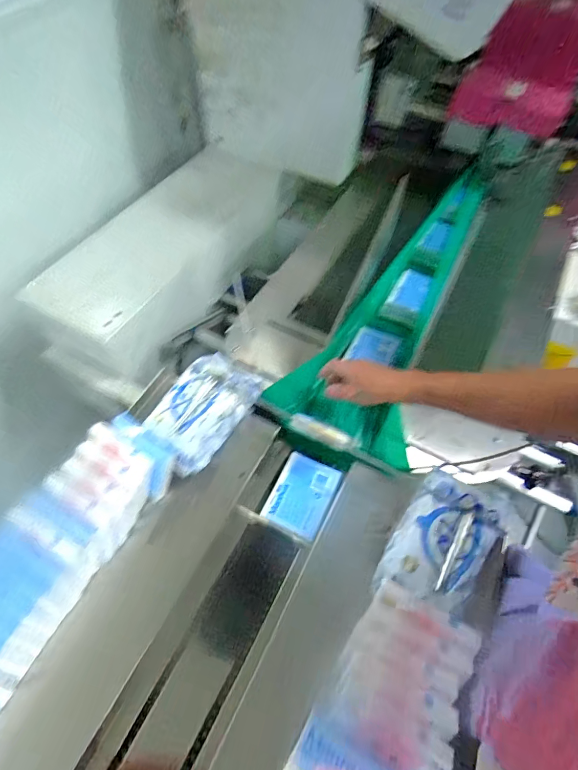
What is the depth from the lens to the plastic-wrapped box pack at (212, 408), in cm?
64.3
